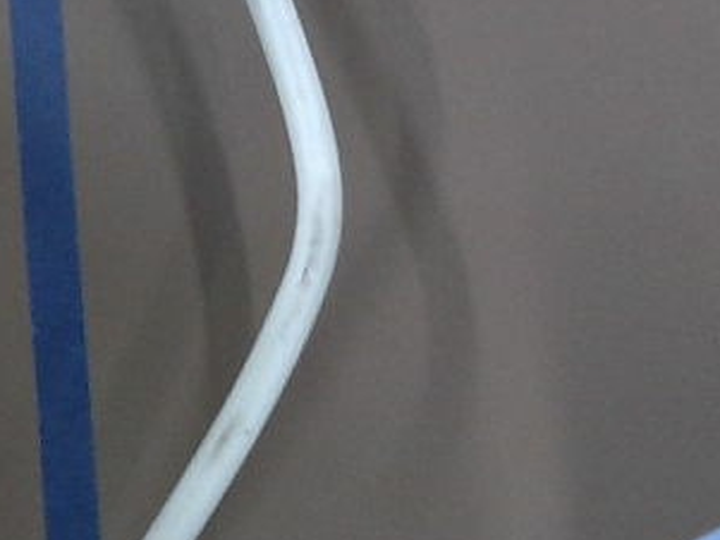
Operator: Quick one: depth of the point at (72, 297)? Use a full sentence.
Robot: The point at (72, 297) lies at roughly 20.8 centimeters from the camera.
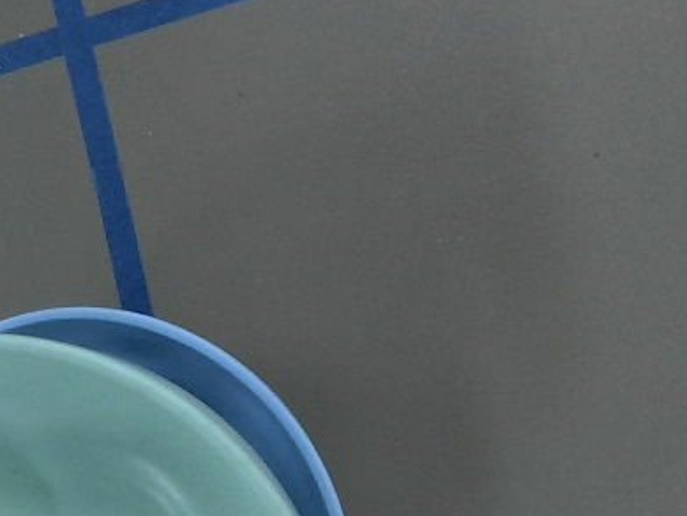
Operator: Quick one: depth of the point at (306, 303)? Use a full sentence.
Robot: The point at (306, 303) lies at roughly 25.2 centimeters from the camera.
